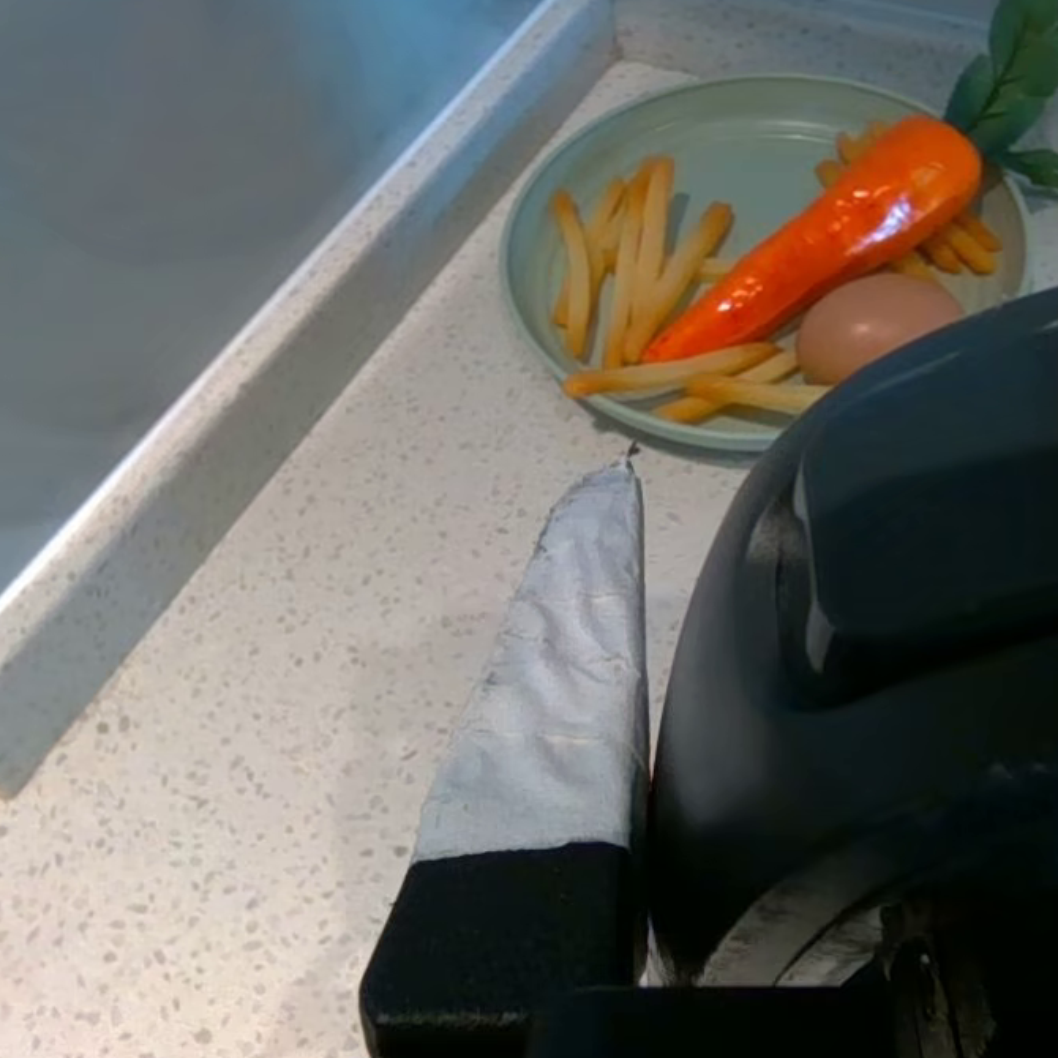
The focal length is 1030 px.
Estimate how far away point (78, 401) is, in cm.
31.2
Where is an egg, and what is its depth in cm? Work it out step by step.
Position in the image: (883, 307)
Endpoints: (797, 355), (935, 284)
Size in the image = √((935 − 797)² + (355 − 284)²) = 155 px
Physical size ≈ 5.3 cm
Depth = focal length × physical size / size in the image = 1030 × 5.3 / 155 = 35.2 cm
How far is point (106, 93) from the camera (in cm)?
29.1
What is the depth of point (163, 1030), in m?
0.28
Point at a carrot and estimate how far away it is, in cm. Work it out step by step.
Position in the image: (905, 188)
Endpoints: (683, 358), (966, 138)
Size in the image = √((966 − 683)² + (358 − 138)²) = 358 px
Physical size ≈ 13.3 cm
Depth = focal length × physical size / size in the image = 1030 × 13.3 / 358 = 38.3 cm
